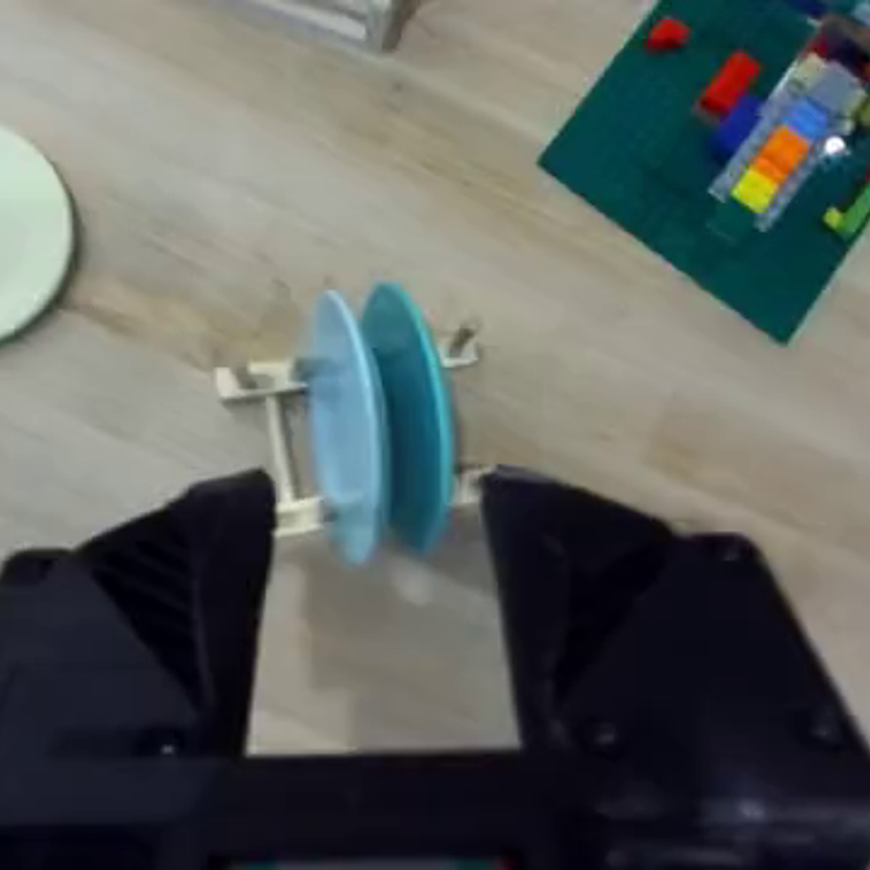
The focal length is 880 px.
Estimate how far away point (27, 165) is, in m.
0.428
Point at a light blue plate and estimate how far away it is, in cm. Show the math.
Position in the image: (366, 479)
Edges: (338, 293), (359, 562)
Apparent span = sqrt((359 - 338)**2 + (562 - 293)**2) = 270 px
Actual span ~ 10.8 cm
Distance from the camera = focal length * actual span / apparent span = 880 * 10.8 / 270 = 35.2 cm
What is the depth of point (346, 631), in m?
0.423
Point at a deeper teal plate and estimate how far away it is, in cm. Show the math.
Position in the image: (397, 334)
Edges: (394, 287), (432, 543)
Apparent span = sqrt((432 - 394)**2 + (543 - 287)**2) = 259 px
Actual span ~ 10.1 cm
Distance from the camera = focal length * actual span / apparent span = 880 * 10.1 / 259 = 34.3 cm
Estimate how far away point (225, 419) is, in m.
0.430
